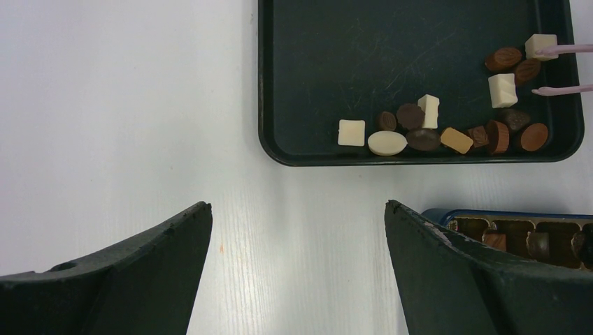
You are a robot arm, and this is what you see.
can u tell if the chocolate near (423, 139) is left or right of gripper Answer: Pretty sure it's right.
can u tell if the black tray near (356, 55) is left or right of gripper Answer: Pretty sure it's right.
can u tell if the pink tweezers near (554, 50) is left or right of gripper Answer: Pretty sure it's right.
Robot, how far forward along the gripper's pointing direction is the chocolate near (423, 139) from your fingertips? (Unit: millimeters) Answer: Approximately 143 millimeters.
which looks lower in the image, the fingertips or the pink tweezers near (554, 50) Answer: The fingertips are lower in the image.
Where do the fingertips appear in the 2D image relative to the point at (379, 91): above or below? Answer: The fingertips appear below the point at (379, 91) in the 2D image.
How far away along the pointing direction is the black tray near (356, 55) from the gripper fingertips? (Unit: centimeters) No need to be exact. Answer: About 24 centimeters, forward only.
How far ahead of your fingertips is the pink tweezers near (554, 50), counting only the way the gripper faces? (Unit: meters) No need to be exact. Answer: The pink tweezers near (554, 50): 0.22 meters.
